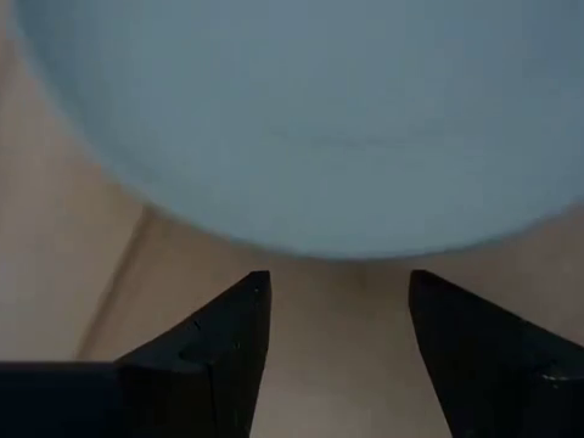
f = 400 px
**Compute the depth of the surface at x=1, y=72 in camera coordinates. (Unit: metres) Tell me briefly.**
In this image, the depth of the surface at x=1, y=72 is roughly 0.138 m.

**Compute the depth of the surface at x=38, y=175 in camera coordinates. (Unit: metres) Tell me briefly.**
In this image, the depth of the surface at x=38, y=175 is roughly 0.135 m.

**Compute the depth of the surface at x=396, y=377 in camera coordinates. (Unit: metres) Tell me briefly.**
In this image, the depth of the surface at x=396, y=377 is roughly 0.117 m.

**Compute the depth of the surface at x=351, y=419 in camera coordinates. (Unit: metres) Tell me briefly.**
In this image, the depth of the surface at x=351, y=419 is roughly 0.118 m.

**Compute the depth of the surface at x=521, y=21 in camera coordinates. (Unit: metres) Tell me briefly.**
In this image, the depth of the surface at x=521, y=21 is roughly 0.110 m.

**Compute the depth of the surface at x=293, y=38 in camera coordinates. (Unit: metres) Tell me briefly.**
In this image, the depth of the surface at x=293, y=38 is roughly 0.122 m.

